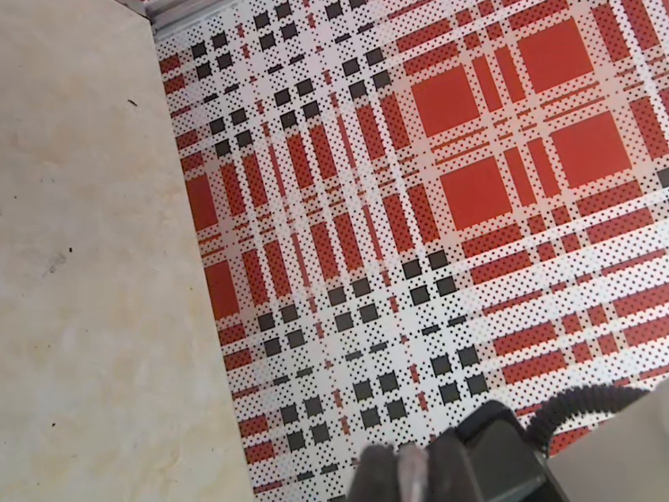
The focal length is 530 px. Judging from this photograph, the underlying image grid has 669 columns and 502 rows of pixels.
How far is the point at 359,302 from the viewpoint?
0.676 meters

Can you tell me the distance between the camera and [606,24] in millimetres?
562

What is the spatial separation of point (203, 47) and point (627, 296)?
625 millimetres

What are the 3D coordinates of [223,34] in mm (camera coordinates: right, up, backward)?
(-150, 285, -743)

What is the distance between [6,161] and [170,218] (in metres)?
0.190

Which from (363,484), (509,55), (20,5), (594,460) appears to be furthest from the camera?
(509,55)

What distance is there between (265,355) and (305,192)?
0.199m

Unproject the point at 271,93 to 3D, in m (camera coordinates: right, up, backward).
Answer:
(-0.080, 0.200, -0.716)

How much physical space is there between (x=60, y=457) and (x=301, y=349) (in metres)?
0.300

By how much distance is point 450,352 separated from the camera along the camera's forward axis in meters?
0.636

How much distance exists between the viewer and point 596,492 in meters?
0.172

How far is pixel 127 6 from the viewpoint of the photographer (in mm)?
676

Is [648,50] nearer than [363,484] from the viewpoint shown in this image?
No

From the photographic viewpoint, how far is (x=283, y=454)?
28.09 inches

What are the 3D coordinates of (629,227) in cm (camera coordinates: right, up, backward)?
(33.1, 2.4, -56.1)

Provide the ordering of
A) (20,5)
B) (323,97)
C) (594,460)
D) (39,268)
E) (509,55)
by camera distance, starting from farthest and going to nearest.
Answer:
1. (323,97)
2. (509,55)
3. (20,5)
4. (39,268)
5. (594,460)

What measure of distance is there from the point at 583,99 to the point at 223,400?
0.518m

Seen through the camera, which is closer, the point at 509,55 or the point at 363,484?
the point at 363,484

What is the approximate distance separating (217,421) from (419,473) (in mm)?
567

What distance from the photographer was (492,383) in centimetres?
61.9

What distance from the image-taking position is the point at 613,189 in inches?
22.22

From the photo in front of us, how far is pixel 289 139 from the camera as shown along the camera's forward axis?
0.708 meters

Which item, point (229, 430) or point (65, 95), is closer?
point (65, 95)
